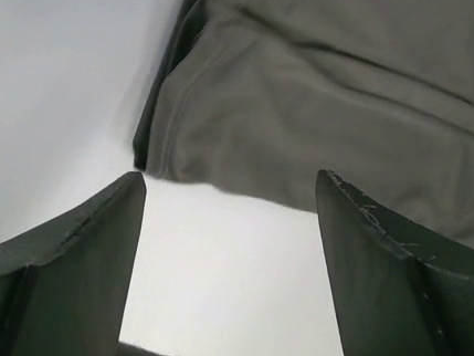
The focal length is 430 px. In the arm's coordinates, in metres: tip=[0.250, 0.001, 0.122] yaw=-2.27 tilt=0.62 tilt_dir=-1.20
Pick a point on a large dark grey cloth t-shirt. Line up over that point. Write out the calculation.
Large dark grey cloth t-shirt: at (376, 49)
Where the gripper would land: (168, 98)
Error right in the image ≈ 0.136 m
Error up in the image ≈ 0.019 m
Image right, in the arm's axes = (cos(yaw), sin(yaw)) = (cos(-2.27), sin(-2.27)) = (-0.644, -0.765)
Image up, in the arm's axes = (-sin(yaw), cos(yaw)) = (0.765, -0.644)
Move = error right × image right + error up × image up = 0.136 × (-0.644, -0.765) + 0.019 × (0.765, -0.644) = (-0.073, -0.116) m
Goal = tip + move = (0.250, 0.001) + (-0.073, -0.116) = (0.177, -0.115) m
Length of the move = √((-0.073)² + (-0.116)²) = 0.137 m
Lined up before the move (within 0.02 m)? 0.137 ≥ 0.02, so no
